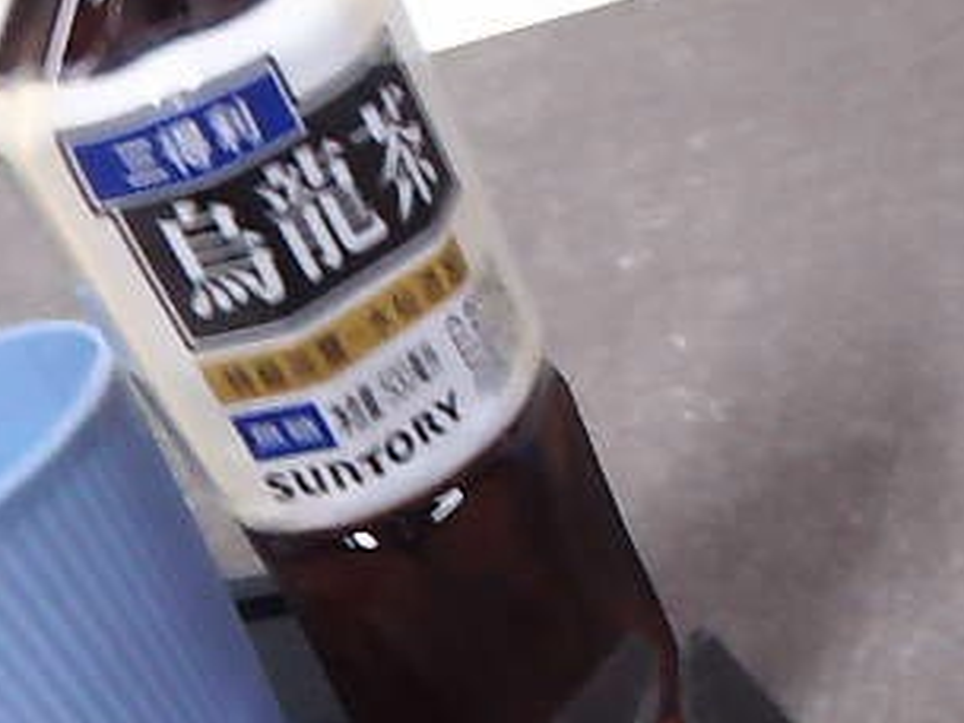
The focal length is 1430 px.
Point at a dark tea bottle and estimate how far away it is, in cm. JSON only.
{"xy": [214, 109], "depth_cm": 19.4}
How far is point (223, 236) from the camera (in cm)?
20.1
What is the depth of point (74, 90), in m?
0.196
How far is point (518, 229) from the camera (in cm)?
52.6
